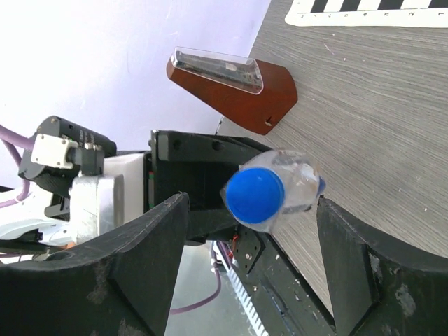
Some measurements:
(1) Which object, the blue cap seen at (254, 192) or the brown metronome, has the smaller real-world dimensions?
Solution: The blue cap
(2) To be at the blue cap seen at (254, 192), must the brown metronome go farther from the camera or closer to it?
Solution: Closer
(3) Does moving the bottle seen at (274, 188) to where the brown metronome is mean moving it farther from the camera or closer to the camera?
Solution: Farther
